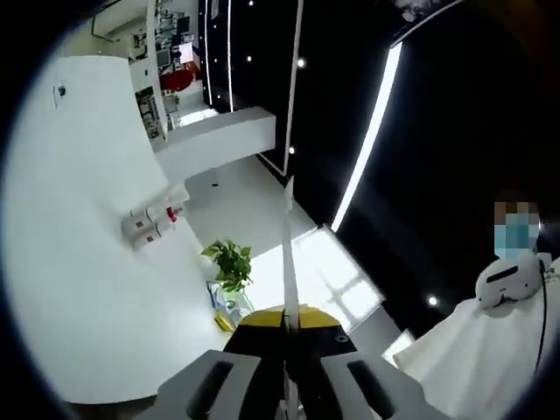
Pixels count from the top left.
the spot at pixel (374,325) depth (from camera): 2.390 meters.
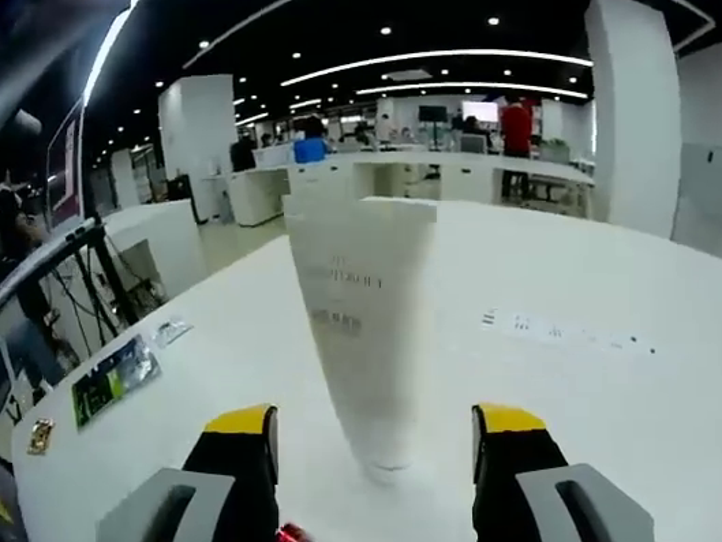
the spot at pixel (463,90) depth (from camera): 4.566 meters.
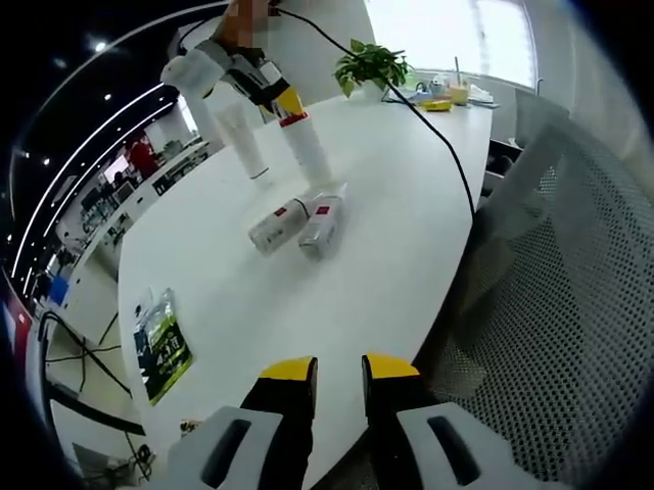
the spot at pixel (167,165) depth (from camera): 1.907 meters.
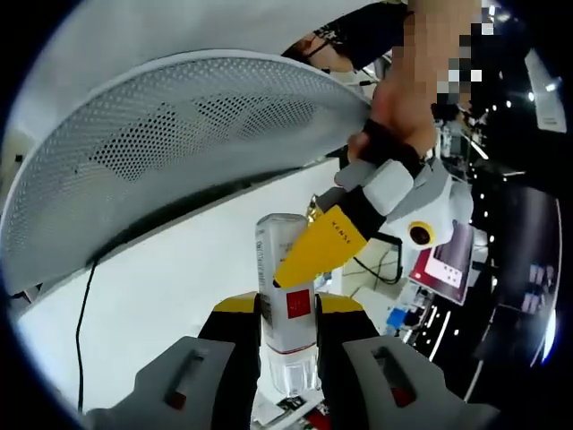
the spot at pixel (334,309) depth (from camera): 0.081 meters.
